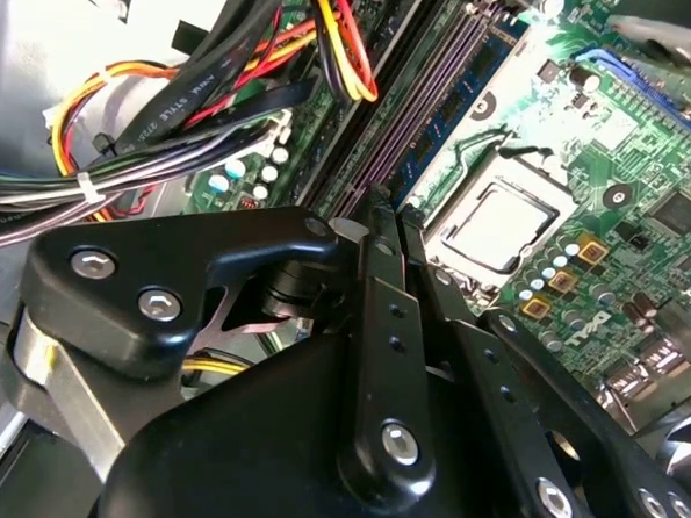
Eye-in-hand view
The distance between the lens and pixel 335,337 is 8.8 cm.
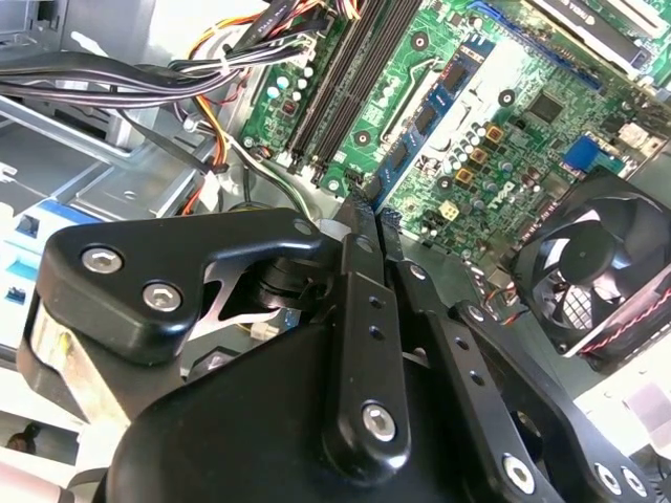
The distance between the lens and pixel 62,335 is 7.5 cm.
